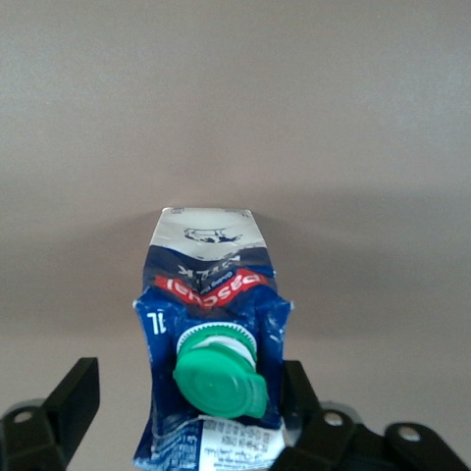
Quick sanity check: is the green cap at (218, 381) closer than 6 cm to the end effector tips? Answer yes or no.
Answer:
yes
